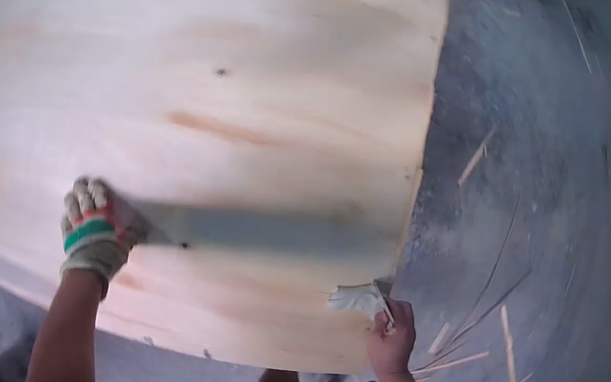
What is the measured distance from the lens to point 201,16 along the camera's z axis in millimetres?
479

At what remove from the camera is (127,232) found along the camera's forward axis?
1.587 ft

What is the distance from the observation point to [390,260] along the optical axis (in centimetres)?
56.9

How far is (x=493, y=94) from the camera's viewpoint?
1.172m

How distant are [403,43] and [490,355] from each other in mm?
1496

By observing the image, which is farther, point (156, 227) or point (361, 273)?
point (361, 273)

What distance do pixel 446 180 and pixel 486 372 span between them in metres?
1.037

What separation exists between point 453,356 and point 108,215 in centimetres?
143.4

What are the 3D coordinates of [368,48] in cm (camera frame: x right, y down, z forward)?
(10.8, -25.4, 53.2)

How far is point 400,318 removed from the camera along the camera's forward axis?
480 millimetres

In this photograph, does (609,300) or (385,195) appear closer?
(385,195)

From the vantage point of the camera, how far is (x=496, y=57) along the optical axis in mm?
1179

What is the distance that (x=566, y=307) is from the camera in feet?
4.280

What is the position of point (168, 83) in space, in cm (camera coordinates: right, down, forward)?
(-22.8, -17.6, 48.0)

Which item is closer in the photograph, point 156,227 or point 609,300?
point 156,227

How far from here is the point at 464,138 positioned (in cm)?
115.9

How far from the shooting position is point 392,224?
1.853 ft

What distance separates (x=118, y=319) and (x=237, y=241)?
0.303 metres

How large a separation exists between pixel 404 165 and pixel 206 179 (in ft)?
1.120

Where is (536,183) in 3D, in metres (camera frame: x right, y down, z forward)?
(1.069, -0.038, 1.230)

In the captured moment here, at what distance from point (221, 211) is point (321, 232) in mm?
170
